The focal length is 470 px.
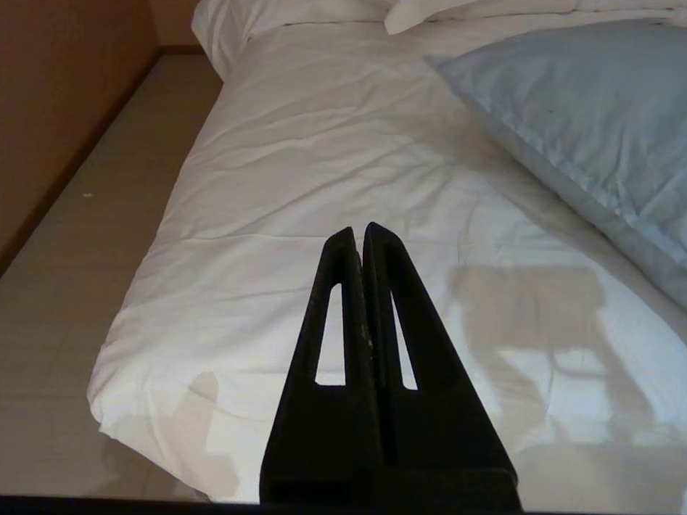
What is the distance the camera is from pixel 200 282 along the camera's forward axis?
1.517ft

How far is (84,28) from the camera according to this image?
170.6 centimetres

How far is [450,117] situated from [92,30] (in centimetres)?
168.3

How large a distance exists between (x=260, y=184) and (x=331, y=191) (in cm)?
8.9

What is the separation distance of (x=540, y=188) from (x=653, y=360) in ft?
0.782

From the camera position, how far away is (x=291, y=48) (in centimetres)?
91.5

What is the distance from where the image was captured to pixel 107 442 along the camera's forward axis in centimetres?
100.5

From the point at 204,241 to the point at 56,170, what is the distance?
139.7cm

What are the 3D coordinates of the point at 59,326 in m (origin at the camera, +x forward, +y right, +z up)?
(1.212, -0.764, -0.184)

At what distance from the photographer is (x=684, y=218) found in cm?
40.3

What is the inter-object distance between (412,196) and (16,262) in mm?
1347

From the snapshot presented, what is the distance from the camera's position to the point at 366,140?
65.1 centimetres

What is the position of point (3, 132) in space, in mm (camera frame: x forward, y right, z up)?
(1322, -999, 368)

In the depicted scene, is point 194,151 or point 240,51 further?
point 240,51

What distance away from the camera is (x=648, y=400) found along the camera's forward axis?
401 mm

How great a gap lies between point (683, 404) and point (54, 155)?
1786mm

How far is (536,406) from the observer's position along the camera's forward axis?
40.0 centimetres

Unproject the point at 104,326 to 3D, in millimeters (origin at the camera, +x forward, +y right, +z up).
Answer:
(1214, -637, -183)

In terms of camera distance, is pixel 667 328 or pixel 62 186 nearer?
pixel 667 328

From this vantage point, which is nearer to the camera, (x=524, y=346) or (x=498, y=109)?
(x=524, y=346)

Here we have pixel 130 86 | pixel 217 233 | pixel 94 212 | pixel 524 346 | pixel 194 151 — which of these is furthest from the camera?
pixel 130 86

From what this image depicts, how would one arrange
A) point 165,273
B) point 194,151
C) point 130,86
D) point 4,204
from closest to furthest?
point 165,273
point 194,151
point 4,204
point 130,86

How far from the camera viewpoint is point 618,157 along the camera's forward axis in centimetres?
44.2
